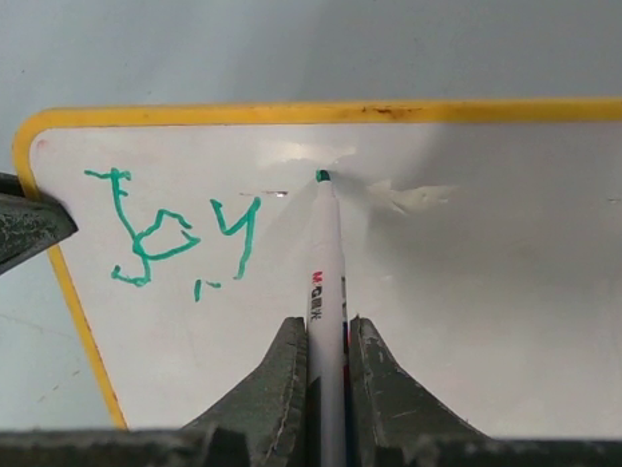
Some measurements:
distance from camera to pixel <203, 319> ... 8.8 in.
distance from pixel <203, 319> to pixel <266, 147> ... 3.0 in.
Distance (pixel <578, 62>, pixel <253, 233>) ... 10.4 in.
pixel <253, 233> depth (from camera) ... 7.8 in.
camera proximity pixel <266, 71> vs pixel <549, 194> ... Pixel <549, 194>.
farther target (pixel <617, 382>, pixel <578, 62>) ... Pixel <578, 62>.
